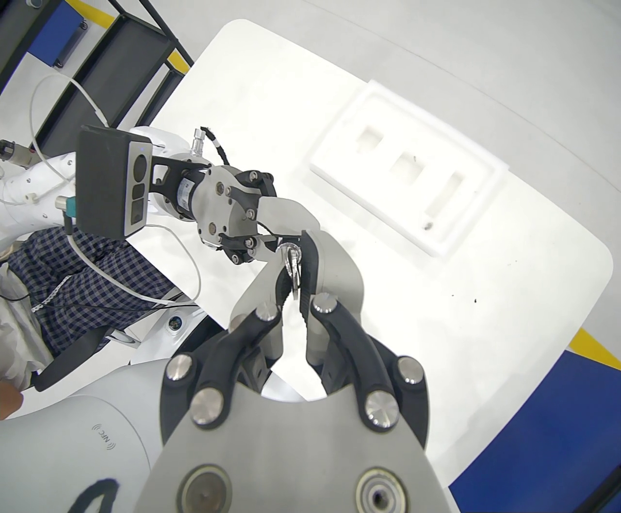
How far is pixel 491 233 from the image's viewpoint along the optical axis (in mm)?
432

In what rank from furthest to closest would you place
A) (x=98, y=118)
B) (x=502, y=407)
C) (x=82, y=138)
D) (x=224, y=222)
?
(x=98, y=118), (x=502, y=407), (x=224, y=222), (x=82, y=138)

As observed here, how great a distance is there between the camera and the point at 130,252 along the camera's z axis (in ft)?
2.015

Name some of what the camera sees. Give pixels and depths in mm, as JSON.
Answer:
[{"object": "key", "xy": [289, 259], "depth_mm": 113}]

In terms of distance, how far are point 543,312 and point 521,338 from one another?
67mm

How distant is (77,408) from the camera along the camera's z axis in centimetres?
28.6

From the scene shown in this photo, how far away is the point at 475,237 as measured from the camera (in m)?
0.436

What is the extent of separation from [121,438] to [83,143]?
0.370 meters

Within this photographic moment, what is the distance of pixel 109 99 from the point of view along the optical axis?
833 mm

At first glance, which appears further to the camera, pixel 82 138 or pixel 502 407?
pixel 502 407

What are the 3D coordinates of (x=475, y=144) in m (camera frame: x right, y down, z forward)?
(0.327, -0.194, 0.418)

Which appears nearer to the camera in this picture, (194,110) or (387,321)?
(387,321)

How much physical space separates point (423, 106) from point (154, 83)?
148.3 cm

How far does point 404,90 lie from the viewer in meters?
1.090

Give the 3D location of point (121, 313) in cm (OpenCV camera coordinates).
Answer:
(-50.9, 18.6, 62.7)

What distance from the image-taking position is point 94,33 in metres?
1.297

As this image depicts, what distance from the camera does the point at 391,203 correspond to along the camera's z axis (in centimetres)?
43.6

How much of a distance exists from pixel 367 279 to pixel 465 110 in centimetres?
111.6
